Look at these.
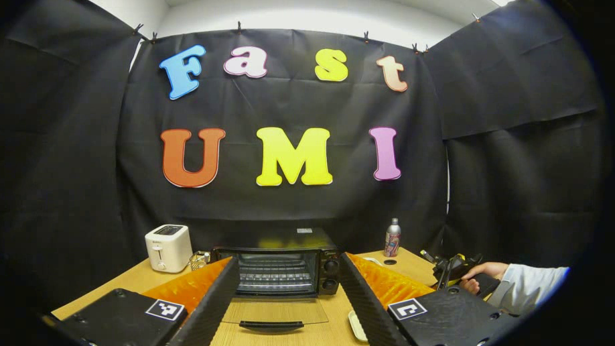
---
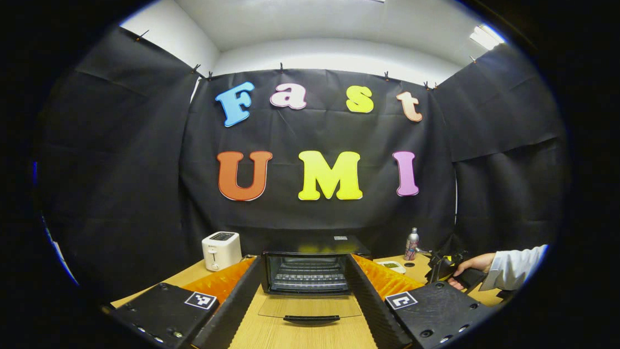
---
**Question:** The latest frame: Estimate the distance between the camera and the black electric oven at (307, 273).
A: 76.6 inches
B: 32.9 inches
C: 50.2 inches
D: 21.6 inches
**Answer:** D

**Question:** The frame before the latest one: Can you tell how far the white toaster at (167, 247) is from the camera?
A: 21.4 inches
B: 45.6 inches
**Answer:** A

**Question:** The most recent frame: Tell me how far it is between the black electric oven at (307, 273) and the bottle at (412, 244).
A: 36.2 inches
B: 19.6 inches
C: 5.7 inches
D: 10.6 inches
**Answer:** B

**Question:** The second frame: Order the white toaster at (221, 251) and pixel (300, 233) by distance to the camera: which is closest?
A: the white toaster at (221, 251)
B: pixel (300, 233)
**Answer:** A

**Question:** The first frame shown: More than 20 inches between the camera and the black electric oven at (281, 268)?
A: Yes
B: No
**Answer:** A

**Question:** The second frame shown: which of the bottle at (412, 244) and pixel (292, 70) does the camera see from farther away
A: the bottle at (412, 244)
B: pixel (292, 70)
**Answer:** B

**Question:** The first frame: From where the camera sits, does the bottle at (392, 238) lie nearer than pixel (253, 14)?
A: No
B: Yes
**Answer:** B

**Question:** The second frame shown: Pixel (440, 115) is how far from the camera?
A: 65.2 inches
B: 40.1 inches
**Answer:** B

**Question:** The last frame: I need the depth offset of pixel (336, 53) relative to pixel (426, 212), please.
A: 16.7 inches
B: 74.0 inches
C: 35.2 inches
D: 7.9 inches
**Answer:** A

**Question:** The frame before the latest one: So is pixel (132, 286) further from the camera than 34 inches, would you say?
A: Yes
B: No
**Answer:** B

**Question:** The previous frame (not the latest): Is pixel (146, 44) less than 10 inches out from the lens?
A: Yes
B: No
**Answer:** B

